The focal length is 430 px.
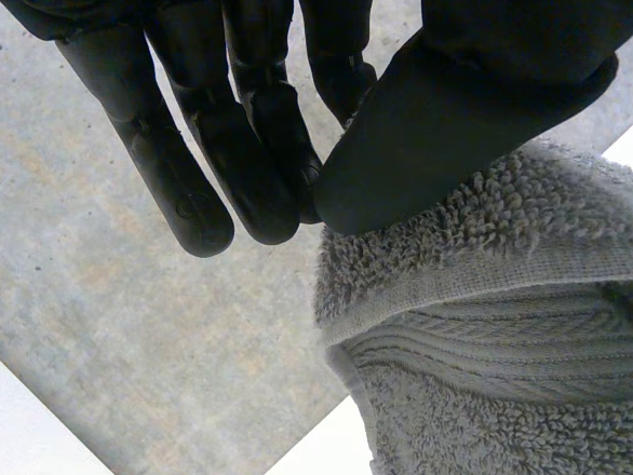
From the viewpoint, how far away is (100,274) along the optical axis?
0.635 m

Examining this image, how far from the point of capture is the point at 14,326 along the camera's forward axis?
0.614 m

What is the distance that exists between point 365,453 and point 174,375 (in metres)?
0.312

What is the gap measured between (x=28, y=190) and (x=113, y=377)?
304mm

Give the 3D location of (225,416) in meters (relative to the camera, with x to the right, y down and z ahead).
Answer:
(-0.144, 0.283, 0.661)

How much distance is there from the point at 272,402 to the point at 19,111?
0.579 metres

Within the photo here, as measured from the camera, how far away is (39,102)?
625mm

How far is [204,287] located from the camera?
659 millimetres

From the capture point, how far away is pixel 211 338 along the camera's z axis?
65.9 cm

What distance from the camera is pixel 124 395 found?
637 millimetres

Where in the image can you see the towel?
(480, 312)

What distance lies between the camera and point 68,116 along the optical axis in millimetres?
631

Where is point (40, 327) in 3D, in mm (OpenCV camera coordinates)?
(-408, 133, 620)

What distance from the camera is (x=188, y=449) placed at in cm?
65.2

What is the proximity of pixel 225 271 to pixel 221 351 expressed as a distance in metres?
0.126
